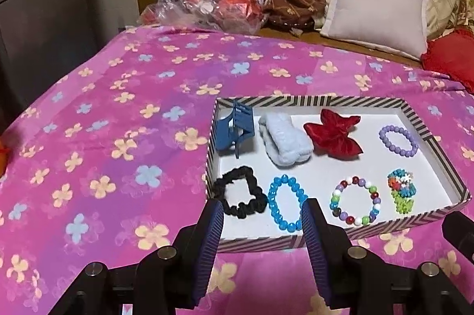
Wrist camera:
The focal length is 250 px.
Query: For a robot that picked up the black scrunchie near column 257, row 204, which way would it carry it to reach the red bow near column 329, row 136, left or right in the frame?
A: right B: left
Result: A
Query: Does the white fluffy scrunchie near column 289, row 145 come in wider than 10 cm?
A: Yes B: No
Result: B
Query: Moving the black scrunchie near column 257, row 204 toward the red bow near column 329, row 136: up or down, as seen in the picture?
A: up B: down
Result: A
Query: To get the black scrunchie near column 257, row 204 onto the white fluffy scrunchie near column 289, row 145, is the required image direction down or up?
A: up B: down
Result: A
